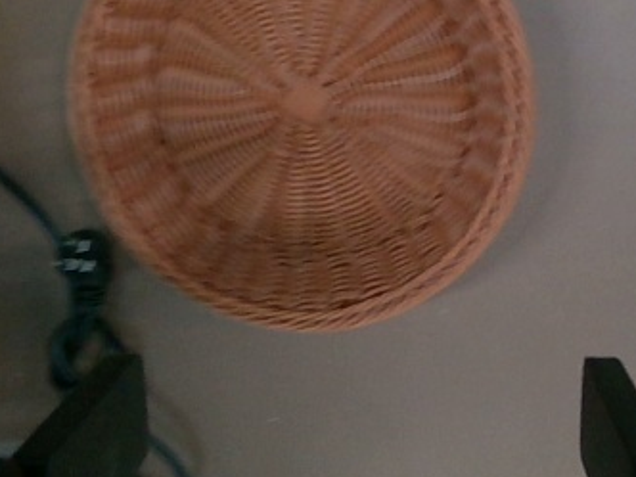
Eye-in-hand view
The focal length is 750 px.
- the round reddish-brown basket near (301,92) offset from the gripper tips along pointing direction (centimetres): 34.9
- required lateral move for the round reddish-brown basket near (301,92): left
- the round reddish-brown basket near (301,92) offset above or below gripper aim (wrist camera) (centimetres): up by 2.1
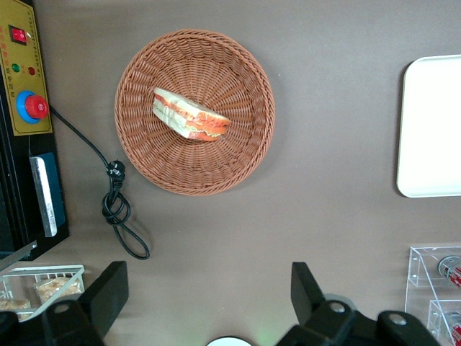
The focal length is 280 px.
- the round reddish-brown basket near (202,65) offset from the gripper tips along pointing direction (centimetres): 39.8
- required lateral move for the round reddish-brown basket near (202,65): left
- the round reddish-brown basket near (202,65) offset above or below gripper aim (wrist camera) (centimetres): up by 19.9
